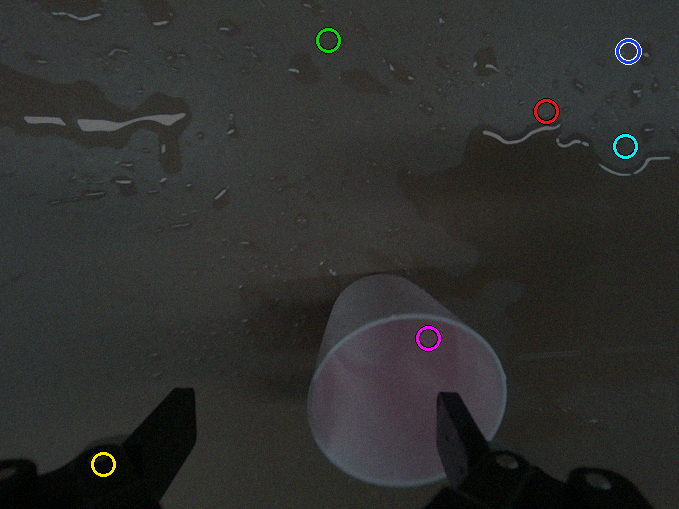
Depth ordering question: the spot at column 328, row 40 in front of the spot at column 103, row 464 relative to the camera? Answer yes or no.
No.

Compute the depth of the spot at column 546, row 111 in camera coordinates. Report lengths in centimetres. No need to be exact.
Approximately 21 cm.

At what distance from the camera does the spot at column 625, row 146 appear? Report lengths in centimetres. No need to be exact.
Approximately 22 cm.

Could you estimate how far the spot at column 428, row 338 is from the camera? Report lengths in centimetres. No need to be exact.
Approximately 23 cm.

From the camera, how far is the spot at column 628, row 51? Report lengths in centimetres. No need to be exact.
Approximately 21 cm.

